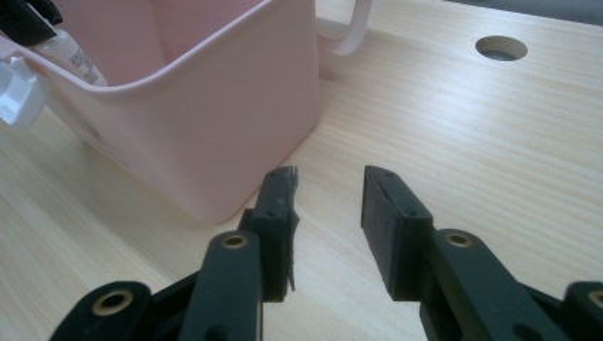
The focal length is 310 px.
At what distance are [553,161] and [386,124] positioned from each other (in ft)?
0.424

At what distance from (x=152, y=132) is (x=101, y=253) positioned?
133 mm

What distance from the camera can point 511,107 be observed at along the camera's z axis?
0.274 m

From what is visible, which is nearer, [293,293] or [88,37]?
[293,293]

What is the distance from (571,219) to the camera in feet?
0.673

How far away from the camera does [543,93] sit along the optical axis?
0.921 ft

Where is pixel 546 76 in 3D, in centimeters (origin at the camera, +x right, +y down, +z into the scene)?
(23.6, -9.1, 29.4)

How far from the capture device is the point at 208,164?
189 millimetres

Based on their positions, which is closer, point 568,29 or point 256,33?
point 256,33

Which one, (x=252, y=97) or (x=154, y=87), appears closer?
(x=154, y=87)

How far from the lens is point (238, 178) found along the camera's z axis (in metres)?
0.219

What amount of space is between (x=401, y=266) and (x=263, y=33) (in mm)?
147

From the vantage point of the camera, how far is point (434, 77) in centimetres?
31.0

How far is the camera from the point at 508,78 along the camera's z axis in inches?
11.71

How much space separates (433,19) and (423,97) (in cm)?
15.1

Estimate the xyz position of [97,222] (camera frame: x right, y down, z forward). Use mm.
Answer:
(-162, 41, 245)

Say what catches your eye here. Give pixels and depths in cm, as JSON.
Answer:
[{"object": "box", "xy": [206, 121], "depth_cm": 16.9}, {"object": "tube", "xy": [67, 54], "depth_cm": 22.9}]

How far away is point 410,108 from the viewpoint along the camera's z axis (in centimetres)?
28.7
